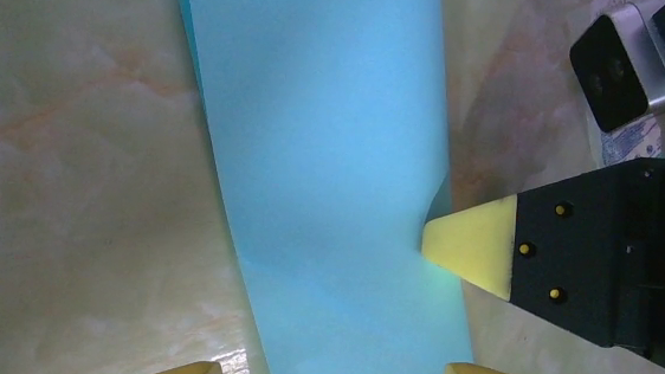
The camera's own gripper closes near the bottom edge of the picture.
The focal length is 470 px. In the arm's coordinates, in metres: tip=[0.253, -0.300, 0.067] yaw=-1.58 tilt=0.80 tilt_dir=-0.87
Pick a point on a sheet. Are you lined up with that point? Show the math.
Sheet: pixel (327, 166)
Spot straight below the gripper: (223, 307)
Offset right in the picture ~ 0.037 m
Offset up in the picture ~ 0.043 m
Picture right, in the arm's axes = (cos(yaw), sin(yaw)) = (cos(-1.58), sin(-1.58)) = (-0.009, -1.000)
Picture up, in the arm's axes = (-sin(yaw), cos(yaw)) = (1.000, -0.009)
Move = offset right * picture right + offset up * picture up = 0.037 * (-0.009, -1.000) + 0.043 * (1.000, -0.009) = (0.043, -0.037) m
New position = tip + move = (0.253, -0.300) + (0.043, -0.037) = (0.296, -0.337) m
Length of the move = sqrt(0.043**2 + (-0.037)**2) = 0.057 m
Lined up (within 0.02 m)? 0.057 >= 0.02, so no
